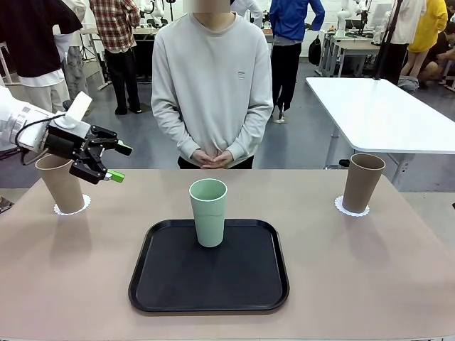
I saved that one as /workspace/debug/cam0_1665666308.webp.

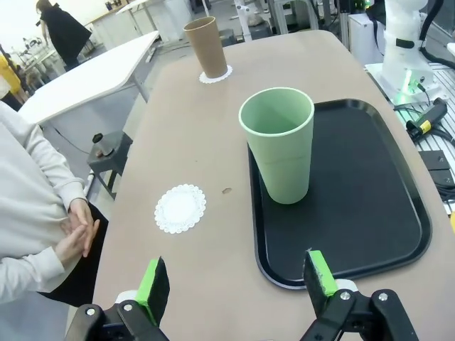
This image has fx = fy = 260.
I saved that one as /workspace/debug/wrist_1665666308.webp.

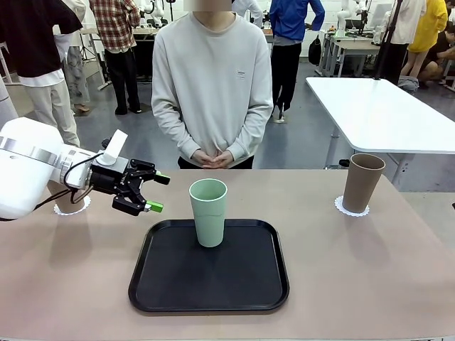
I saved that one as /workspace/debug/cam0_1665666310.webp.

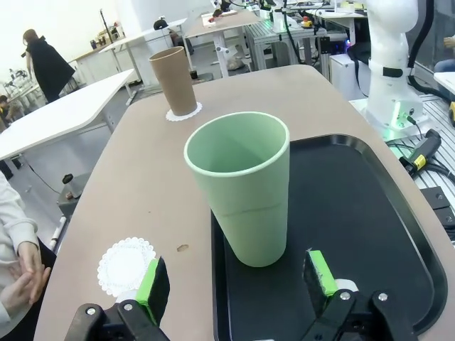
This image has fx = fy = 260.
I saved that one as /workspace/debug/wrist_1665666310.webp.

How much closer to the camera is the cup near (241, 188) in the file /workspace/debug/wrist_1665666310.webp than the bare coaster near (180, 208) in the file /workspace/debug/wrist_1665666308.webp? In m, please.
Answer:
0.254 m
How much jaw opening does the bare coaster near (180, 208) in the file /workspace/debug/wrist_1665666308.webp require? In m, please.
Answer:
about 0.098 m
